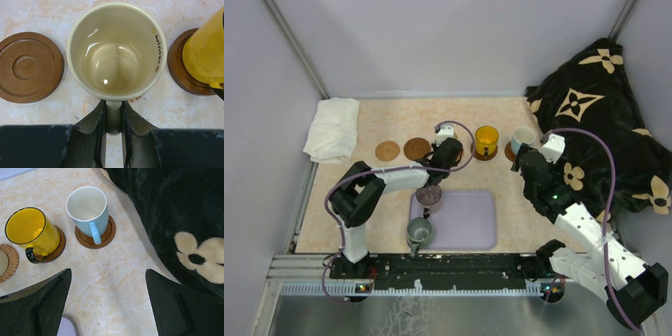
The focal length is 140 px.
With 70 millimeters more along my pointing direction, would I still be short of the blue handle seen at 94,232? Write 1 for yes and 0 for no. 1
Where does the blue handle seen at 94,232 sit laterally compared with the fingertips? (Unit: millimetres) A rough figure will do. left by 27 millimeters
